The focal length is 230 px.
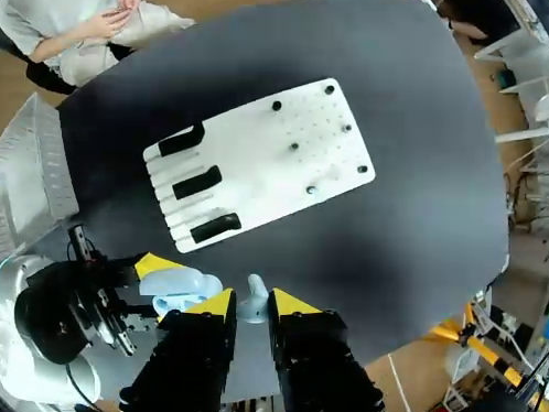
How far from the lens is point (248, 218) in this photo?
30.6cm

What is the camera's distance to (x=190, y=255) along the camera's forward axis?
31.2cm

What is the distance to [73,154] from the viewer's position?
0.288m

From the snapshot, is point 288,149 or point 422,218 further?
point 422,218

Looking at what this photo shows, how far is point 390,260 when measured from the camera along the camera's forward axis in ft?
1.081

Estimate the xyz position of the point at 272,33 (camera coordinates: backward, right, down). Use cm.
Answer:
(-29.2, 0.2, -27.0)

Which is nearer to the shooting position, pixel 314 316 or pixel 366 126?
pixel 314 316

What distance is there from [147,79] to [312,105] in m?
0.257

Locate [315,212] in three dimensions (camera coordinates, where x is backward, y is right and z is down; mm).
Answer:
(-316, 56, 8)

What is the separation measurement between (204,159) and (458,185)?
0.431 meters

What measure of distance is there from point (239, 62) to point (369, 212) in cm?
29.0

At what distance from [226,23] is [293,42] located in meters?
0.115

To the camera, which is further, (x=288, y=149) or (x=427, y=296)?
(x=427, y=296)

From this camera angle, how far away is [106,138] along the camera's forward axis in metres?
0.291

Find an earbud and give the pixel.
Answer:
(254, 285)

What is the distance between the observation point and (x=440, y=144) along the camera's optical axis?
321mm

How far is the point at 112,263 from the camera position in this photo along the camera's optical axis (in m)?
0.150

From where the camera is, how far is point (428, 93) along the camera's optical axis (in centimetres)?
31.3
